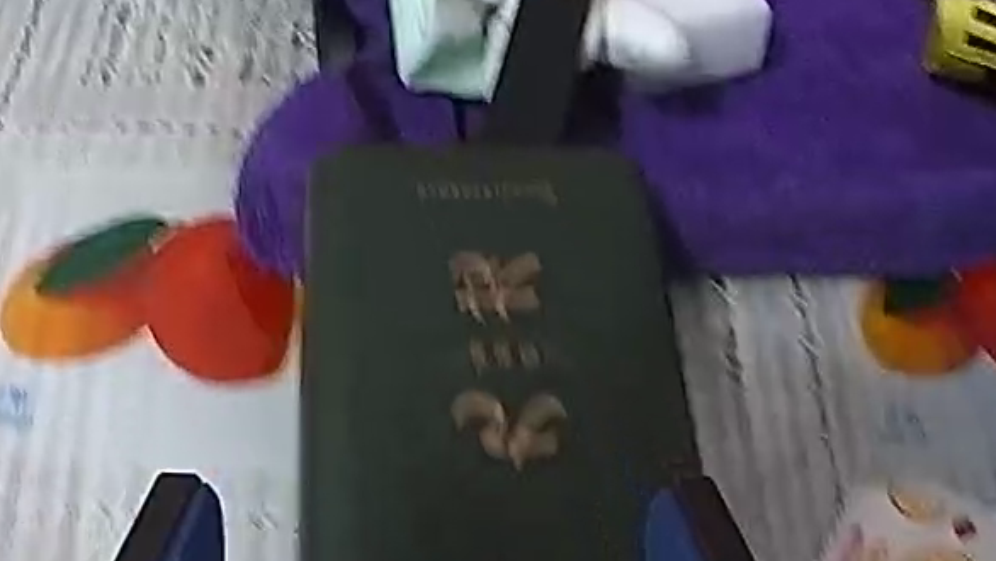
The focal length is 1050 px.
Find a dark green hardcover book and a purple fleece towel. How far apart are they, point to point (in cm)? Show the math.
Dark green hardcover book: pixel (495, 407), depth ~ 19.8 cm
Purple fleece towel: pixel (939, 184), depth ~ 28.0 cm
Offset in the image plane ~ 14.4 cm
Depth offset = 28.0 - 19.8 = 8.2 cm
Distance = sqrt(offset in the image plane**2 + depth offset**2) = sqrt(14.4**2 + 8.2**2) = 16.6 cm
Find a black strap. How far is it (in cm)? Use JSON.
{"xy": [541, 70], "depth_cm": 27.6}
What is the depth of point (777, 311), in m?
0.29
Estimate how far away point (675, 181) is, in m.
0.27
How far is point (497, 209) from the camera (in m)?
0.23
